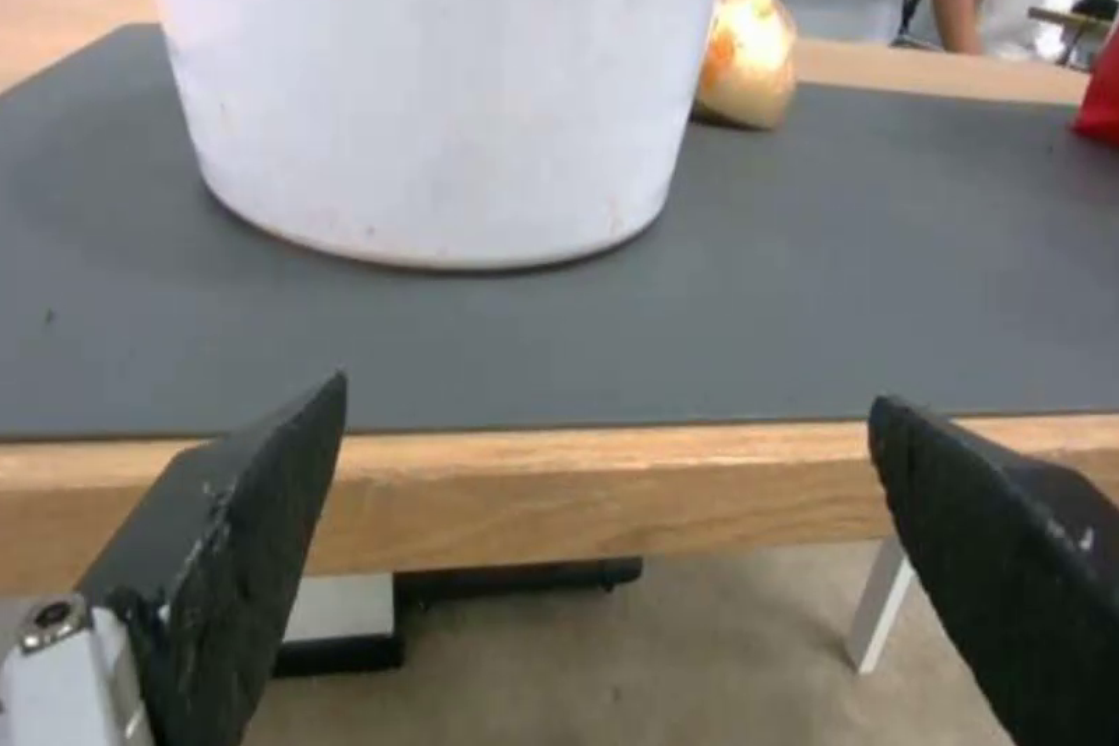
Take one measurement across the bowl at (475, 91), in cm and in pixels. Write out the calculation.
Actual span ≈ 18.6 cm
Endpoints: (178, 91), (695, 91)
Span in the image = 695 - 178 = 517 px
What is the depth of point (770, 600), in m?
1.339
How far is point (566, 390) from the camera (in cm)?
19.2
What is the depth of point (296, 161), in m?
0.219
